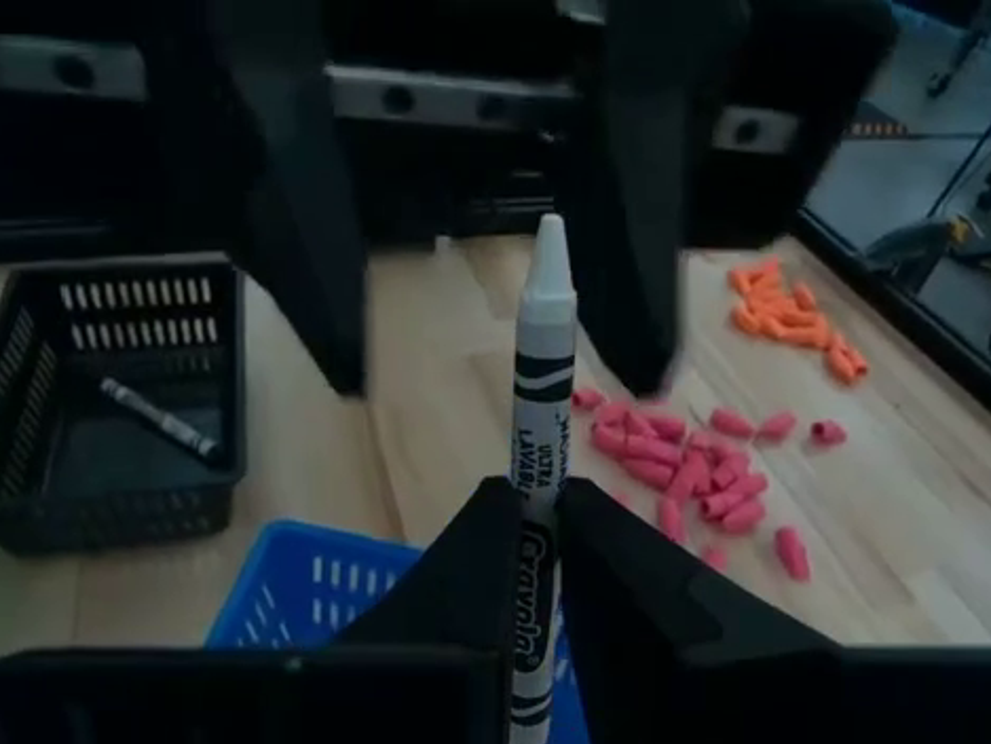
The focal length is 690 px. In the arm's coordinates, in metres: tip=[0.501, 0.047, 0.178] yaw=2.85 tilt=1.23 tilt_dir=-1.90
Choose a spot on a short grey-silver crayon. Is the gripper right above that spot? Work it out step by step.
Short grey-silver crayon: at (537, 392)
Spot straight below the gripper: (543, 501)
Error right in the picture ≈ -0.005 m
Error up in the picture ≈ 0.000 m
Picture right, in the arm's axes = (cos(yaw), sin(yaw)) = (cos(2.85), sin(2.85)) = (-0.958, 0.287)
Picture up, in the arm's axes = (-sin(yaw), cos(yaw)) = (-0.287, -0.958)
Move = error right × picture right + error up × picture up = -0.005 × (-0.958, 0.287) + 0.000 × (-0.287, -0.958) = (0.005, -0.001) m
New position = tip + move = (0.501, 0.047) + (0.005, -0.001) = (0.506, 0.046) m
Distance to move = √(0.005² + (-0.001)²) = 0.005 m
Lined up (within 0.02 m)? 0.005 < 0.02, so yes
